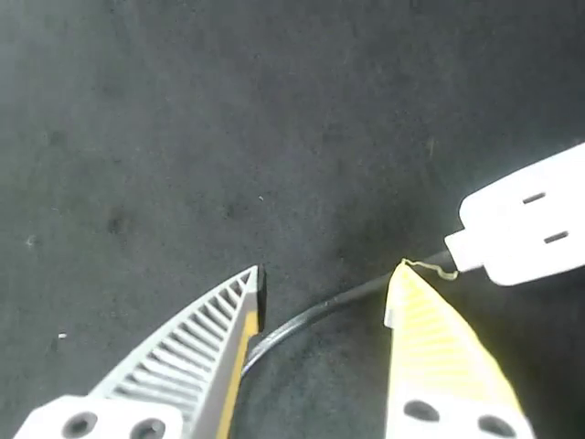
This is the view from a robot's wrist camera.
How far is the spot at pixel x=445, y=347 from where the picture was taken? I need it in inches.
approx. 3.8 inches
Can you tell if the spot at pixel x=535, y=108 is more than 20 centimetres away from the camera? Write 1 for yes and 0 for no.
0
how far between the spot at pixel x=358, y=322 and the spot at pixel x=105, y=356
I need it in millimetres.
approx. 144 millimetres
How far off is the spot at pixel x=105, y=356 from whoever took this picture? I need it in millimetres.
approx. 224 millimetres
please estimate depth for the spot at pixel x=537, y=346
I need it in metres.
approx. 0.135 metres
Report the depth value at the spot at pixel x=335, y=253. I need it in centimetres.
approx. 17.2 centimetres
